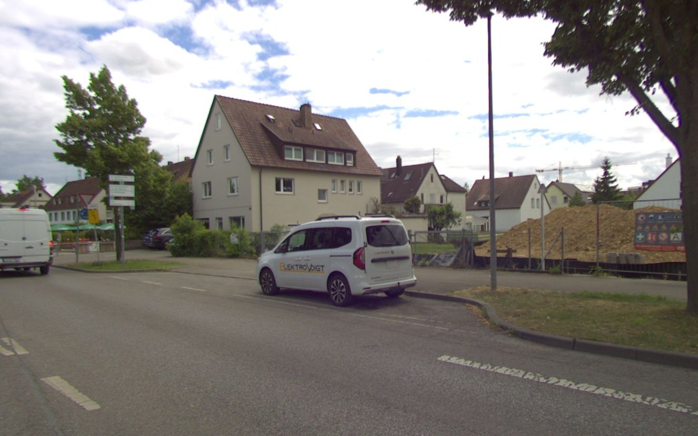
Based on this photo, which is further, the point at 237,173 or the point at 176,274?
the point at 237,173

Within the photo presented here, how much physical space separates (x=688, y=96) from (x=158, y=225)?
41786 mm

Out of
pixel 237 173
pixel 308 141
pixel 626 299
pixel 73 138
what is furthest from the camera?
pixel 308 141

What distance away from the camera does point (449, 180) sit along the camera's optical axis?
59.0 m

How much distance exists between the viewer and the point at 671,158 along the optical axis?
55668 mm

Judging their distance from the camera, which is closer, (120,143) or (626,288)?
(626,288)

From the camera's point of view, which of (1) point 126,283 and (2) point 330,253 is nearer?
(2) point 330,253

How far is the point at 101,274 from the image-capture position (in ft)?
66.3

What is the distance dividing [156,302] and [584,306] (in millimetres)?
8921

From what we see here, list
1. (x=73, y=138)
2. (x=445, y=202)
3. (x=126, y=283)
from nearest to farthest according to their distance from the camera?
(x=126, y=283), (x=73, y=138), (x=445, y=202)

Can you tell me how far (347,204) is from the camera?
142ft

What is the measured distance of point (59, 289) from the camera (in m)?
14.4

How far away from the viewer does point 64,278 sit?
18.5 meters

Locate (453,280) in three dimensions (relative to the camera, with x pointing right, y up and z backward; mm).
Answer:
(2871, -1649, -12706)

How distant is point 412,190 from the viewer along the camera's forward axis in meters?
52.9

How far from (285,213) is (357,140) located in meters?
13.7

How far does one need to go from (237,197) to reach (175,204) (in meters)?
7.72

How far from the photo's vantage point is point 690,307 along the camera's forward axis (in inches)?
252

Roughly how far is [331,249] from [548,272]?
697 centimetres

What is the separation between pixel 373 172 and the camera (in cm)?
4561

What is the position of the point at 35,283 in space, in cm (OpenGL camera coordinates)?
(-1048, -217, -1656)

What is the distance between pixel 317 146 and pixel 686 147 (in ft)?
119

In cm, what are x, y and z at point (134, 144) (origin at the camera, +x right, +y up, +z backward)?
(-1007, 335, -2312)
